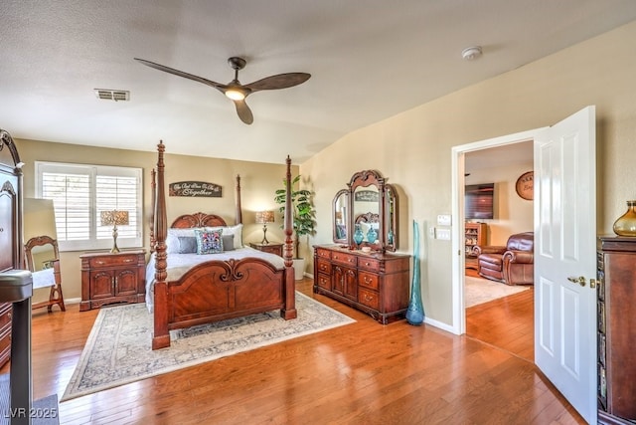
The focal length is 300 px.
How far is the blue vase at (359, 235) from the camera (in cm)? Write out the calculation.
Opposite edges: (358, 223), (358, 246)
Real span: about 35.5 cm
Span in pixels = 246 - 223 = 23 px
Depth = focal length * real span / span in pixels = 300 * 35.5 / 23 = 463.0 cm
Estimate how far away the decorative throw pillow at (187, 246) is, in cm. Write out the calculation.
Opposite edges: (179, 245), (197, 245)
Real span: about 29.9 cm
Span in pixels = 197 - 179 = 18 px
Depth = focal length * real span / span in pixels = 300 * 29.9 / 18 = 498.3 cm
